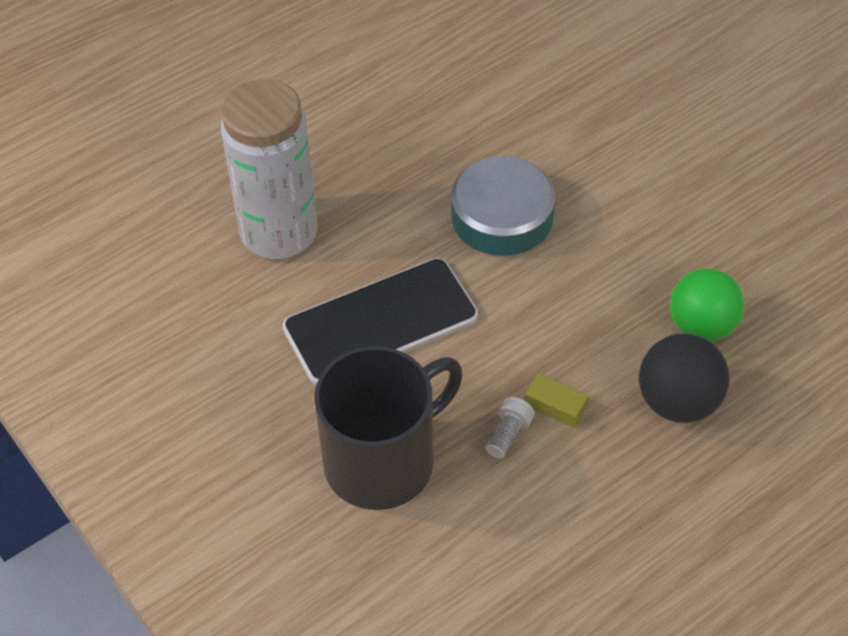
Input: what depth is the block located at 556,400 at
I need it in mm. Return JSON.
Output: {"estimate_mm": 1154}
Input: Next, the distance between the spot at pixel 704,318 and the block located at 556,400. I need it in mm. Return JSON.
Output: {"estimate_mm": 129}
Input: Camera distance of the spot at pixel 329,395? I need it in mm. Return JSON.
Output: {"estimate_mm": 1106}
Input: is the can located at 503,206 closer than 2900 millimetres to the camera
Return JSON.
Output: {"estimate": true}
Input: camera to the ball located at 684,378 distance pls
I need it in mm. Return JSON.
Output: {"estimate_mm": 1112}
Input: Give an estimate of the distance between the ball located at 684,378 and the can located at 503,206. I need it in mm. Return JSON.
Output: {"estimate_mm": 225}
